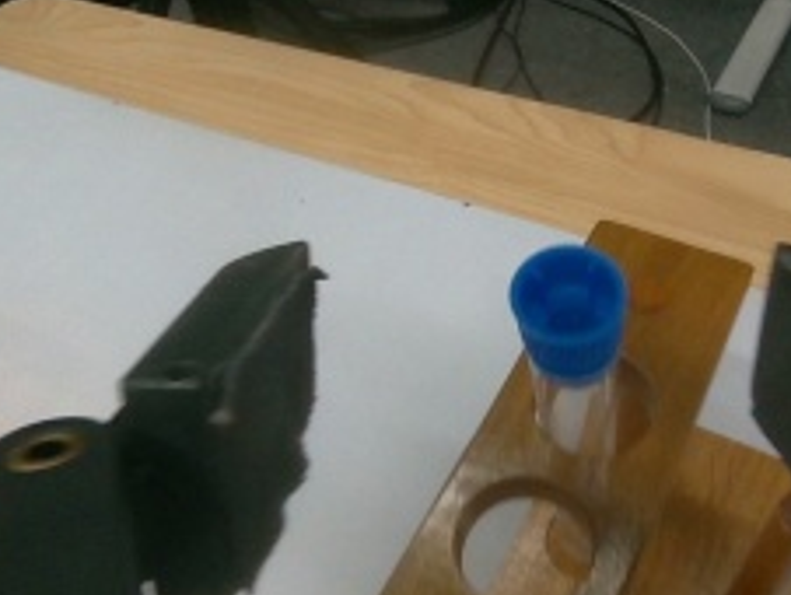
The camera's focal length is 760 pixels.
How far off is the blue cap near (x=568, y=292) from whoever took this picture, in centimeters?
I'd estimate 11.0 centimeters.

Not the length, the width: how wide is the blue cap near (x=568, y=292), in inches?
Best guess: 0.6 inches.

